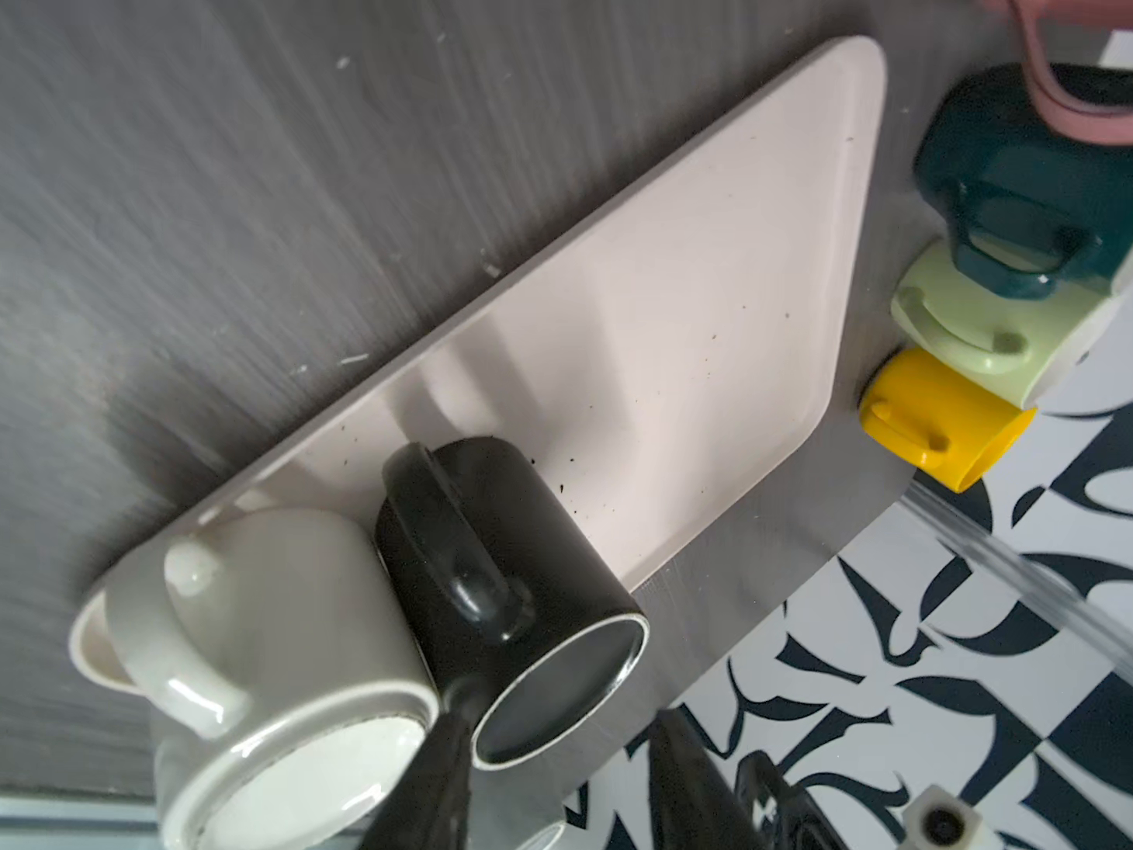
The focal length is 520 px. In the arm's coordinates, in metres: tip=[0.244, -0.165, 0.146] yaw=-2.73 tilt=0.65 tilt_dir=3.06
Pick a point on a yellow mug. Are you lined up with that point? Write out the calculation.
Yellow mug: pixel (932, 415)
Going straight down, the gripper lands at: (327, 360)
Offset right in the image ≈ 0.400 m
Offset up in the image ≈ -0.159 m
Image right, in the arm's axes = (cos(yaw), sin(yaw)) = (cos(-2.73), sin(-2.73)) = (-0.916, -0.400)
Image up, in the arm's axes = (-sin(yaw), cos(yaw)) = (0.400, -0.916)
Move = offset right × image right + offset up × image up = 0.400 × (-0.916, -0.400) + (-0.159) × (0.400, -0.916) = (-0.430, -0.014) m
Target = tip + move = (0.244, -0.165) + (-0.430, -0.014) = (-0.186, -0.179) m
Length of the move = √((-0.430)² + (-0.014)²) = 0.430 m
Lined up (within 0.02 m)? 0.430 ≥ 0.02, so no
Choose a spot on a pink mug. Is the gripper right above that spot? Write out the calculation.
Pink mug: pixel (1103, 124)
Going straight down, the gripper lands at: (327, 360)
Offset right in the image ≈ 0.270 m
Offset up in the image ≈ 0.053 m
Image right, in the arm's axes = (cos(yaw), sin(yaw)) = (cos(-2.73), sin(-2.73)) = (-0.916, -0.400)
Image up, in the arm's axes = (-sin(yaw), cos(yaw)) = (0.400, -0.916)
Move = offset right × image right + offset up × image up = 0.270 × (-0.916, -0.400) + 0.053 × (0.400, -0.916) = (-0.226, -0.157) m
Target = tip + move = (0.244, -0.165) + (-0.226, -0.157) = (0.018, -0.322) m
Length of the move = √((-0.226)² + (-0.157)²) = 0.275 m
Lined up (within 0.02 m)? 0.275 ≥ 0.02, so no
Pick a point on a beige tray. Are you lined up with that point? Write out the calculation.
Beige tray: pixel (647, 354)
Going straight down, the gripper lands at: (327, 360)
Offset right in the image ≈ 0.144 m
Offset up in the image ≈ -0.048 m
Image right, in the arm's axes = (cos(yaw), sin(yaw)) = (cos(-2.73), sin(-2.73)) = (-0.916, -0.400)
Image up, in the arm's axes = (-sin(yaw), cos(yaw)) = (0.400, -0.916)
Move = offset right × image right + offset up × image up = 0.144 × (-0.916, -0.400) + (-0.048) × (0.400, -0.916) = (-0.151, -0.014) m
Target = tip + move = (0.244, -0.165) + (-0.151, -0.014) = (0.093, -0.179) m
Length of the move = √((-0.151)² + (-0.014)²) = 0.152 m
Lined up (within 0.02 m)? 0.152 ≥ 0.02, so no
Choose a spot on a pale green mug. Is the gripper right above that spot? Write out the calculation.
Pale green mug: pixel (1014, 344)
Going straight down, the gripper lands at: (327, 360)
Offset right in the image ≈ 0.364 m
Offset up in the image ≈ -0.072 m, ignoring height (the point only appears above the landing spot because of the viewpoint)
Image right, in the arm's axes = (cos(yaw), sin(yaw)) = (cos(-2.73), sin(-2.73)) = (-0.916, -0.400)
Image up, in the arm's axes = (-sin(yaw), cos(yaw)) = (0.400, -0.916)
Move = offset right × image right + offset up × image up = 0.364 × (-0.916, -0.400) + (-0.072) × (0.400, -0.916) = (-0.362, -0.080) m
Target = tip + move = (0.244, -0.165) + (-0.362, -0.080) = (-0.118, -0.245) m
Length of the move = √((-0.362)² + (-0.080)²) = 0.371 m
Lined up (within 0.02 m)? 0.371 ≥ 0.02, so no
